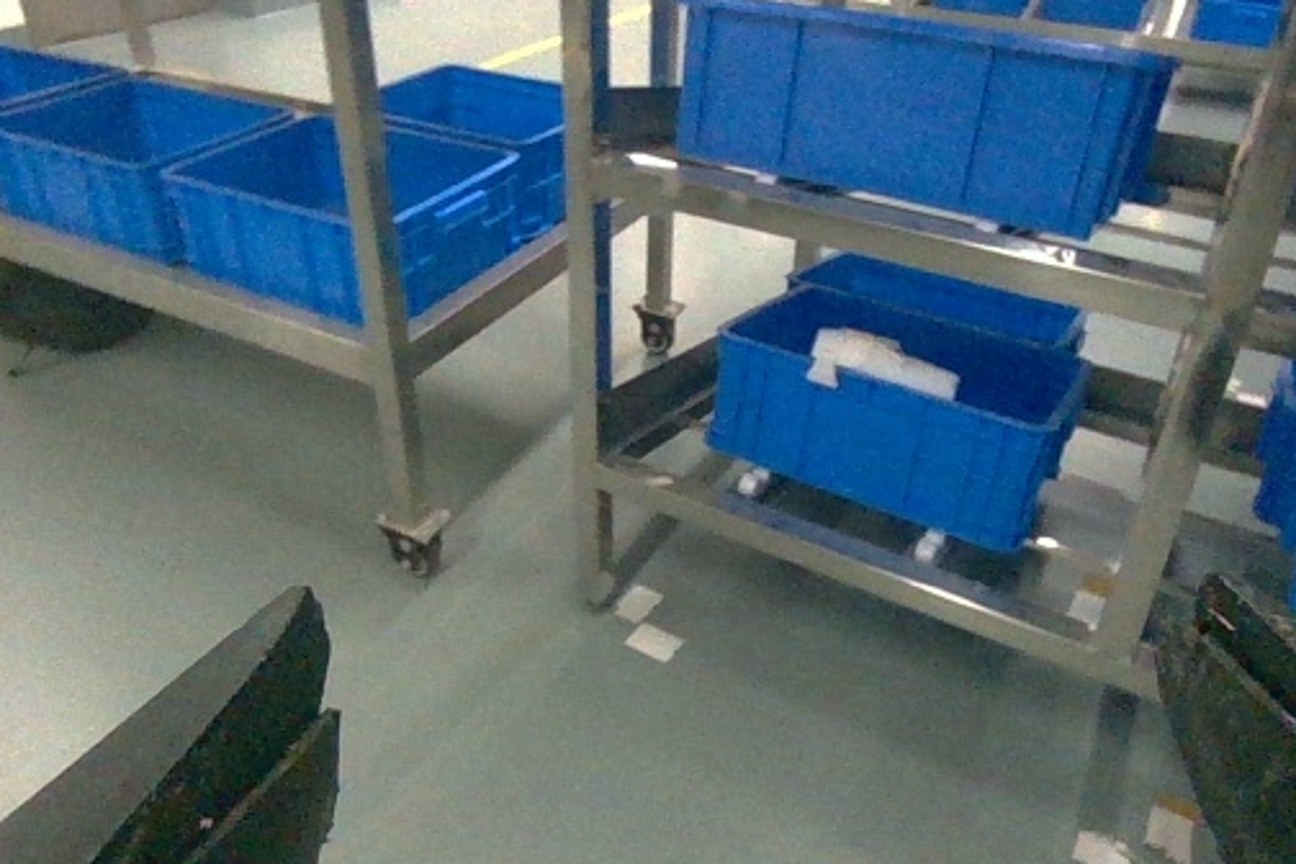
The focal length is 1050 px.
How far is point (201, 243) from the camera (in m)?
1.51
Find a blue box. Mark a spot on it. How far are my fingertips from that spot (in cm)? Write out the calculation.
Where the fingertips would meet: at (761, 601), depth ≈ 10.0 cm
Blue box: at (957, 466), depth ≈ 120.9 cm
Ahead = object depth - fingertip depth = 120.9 - 10.0 = 110.9 cm
Right of the fingertips ≈ 32.4 cm
Down from the fingertips ≈ 9.5 cm
Total distance = √(ahead² + right² + down²) = √(110.9² + 32.4² + 9.5²) = 115.9 cm
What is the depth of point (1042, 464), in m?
1.19
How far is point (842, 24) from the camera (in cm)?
100.4
